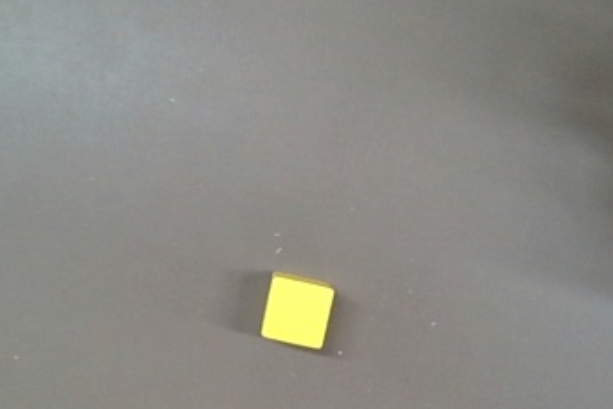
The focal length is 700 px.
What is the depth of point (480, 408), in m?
0.605
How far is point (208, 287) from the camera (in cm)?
60.2
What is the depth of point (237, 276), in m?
0.600
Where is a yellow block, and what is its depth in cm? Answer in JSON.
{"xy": [298, 310], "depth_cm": 56.6}
